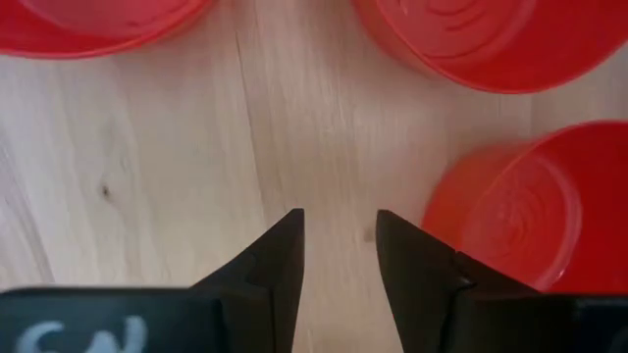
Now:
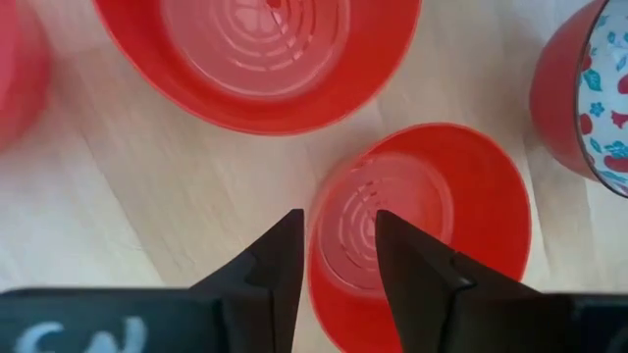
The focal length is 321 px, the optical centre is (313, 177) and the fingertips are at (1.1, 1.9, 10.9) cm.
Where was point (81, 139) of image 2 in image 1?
[235, 52]
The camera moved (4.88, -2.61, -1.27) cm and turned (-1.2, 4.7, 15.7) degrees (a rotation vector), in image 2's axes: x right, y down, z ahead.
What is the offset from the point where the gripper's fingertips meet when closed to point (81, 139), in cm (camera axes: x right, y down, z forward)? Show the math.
Same point in image 1: (235, 52)
Lens distortion: small
With the camera's turn undone = (235, 52) rotated by (1.2, -4.7, -15.7) degrees = (173, 71)
Disparity in x = 173 − 81 = 92 px
Pixels from centre = 173 − 313 = -140 px
Depth = (focal length × move right − pixels from centre × move ahead) / disparity = (321 × 4.88 − (-140) × (-1.27)) / 92 = (1566.48 − 177.8) / 92 = 1388.68 / 92 = 15.1 cm
Right of the camera ≈ -11.1 cm
Down from the camera ≈ -1.8 cm
Offset = (right, down, depth) − fingertips = (-11.1, -1.8, 15.1) − (1.1, 1.9, 10.9) = (-12.2, -3.7, 4.2) cm
If I closed now, would that point be between the fingertips? no
